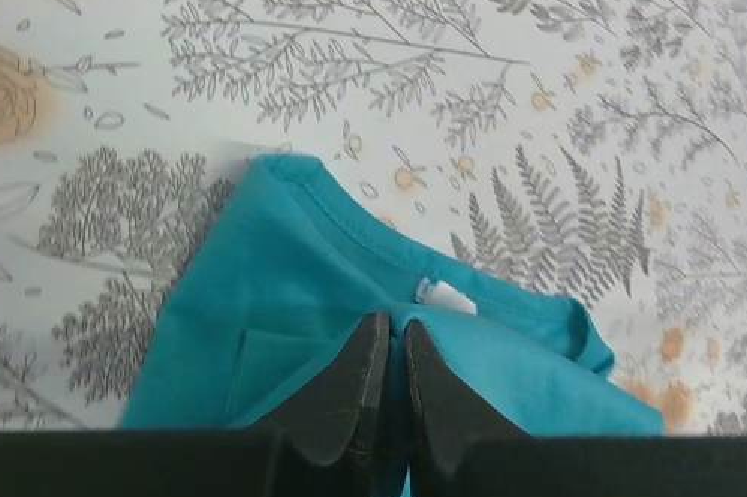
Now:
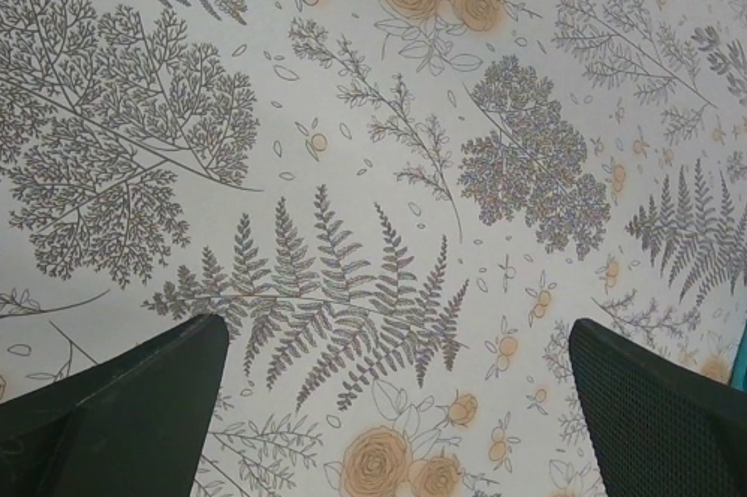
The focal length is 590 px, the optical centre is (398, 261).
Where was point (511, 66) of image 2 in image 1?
[104, 168]
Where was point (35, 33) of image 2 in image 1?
out of view
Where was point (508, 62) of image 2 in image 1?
[95, 163]
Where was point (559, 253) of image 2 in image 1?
hidden
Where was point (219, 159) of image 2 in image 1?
out of view
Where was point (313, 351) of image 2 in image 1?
out of view
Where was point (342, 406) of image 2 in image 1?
out of view
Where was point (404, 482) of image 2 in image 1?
out of view
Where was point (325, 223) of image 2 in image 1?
out of view
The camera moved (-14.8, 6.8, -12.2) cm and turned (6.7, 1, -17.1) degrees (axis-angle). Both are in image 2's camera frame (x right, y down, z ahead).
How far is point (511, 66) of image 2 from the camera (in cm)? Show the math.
In image 1: (104, 168)
Lens distortion: small
Corrected for the turn = (104, 168) rotated by (-6.7, -1, 17.1) degrees = (127, 154)
Disparity in x = 127 - 511 = -384 px
Pixels from centre = 127 - 398 = -271 px
Depth = (focal length * move right - pixels from centre * move ahead) / disparity = (590 * (-14.8) - (-271) * (-12.2)) / (-384) = (-8732 - 3306.2) / (-384) = -12038.2 / (-384) = 31.3 cm
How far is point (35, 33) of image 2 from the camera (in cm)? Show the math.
In image 1: out of view, so can't triangulate
Depth by eye: about 20.1 cm
